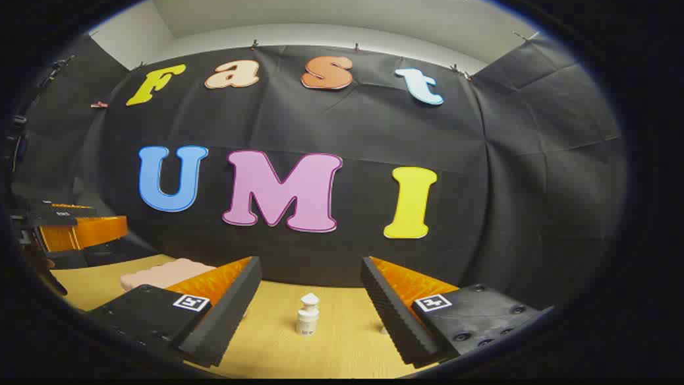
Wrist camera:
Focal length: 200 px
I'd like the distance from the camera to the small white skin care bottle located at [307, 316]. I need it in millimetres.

Roughly 326 millimetres.

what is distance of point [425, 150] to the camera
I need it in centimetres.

That's 64.8 centimetres.

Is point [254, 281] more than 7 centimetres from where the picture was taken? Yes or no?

Yes.

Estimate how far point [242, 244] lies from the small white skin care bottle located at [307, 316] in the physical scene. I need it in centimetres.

37.3 centimetres

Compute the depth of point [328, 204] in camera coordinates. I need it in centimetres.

About 59.9 centimetres from the camera.

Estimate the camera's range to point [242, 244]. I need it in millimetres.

Point [242, 244] sits about 575 millimetres away.

